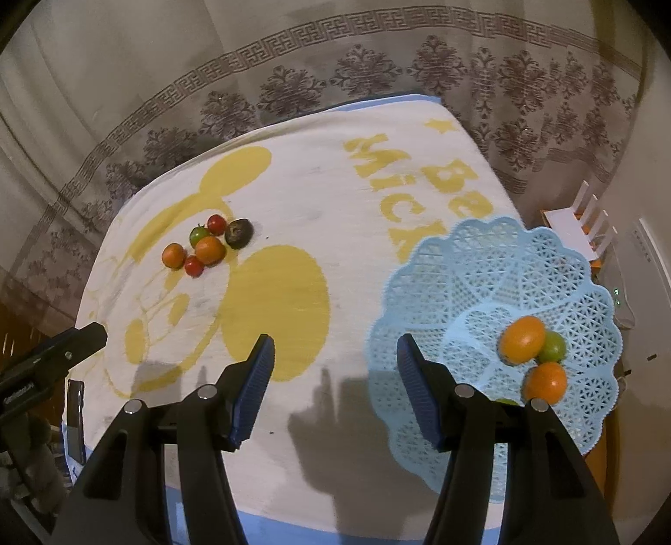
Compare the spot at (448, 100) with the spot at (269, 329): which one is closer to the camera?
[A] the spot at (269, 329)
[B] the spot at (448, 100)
A
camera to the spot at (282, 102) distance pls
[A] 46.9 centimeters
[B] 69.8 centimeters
A
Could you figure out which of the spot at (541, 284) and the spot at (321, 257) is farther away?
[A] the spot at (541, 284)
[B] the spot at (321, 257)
B
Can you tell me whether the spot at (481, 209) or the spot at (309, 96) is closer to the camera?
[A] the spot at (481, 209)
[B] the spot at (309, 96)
A
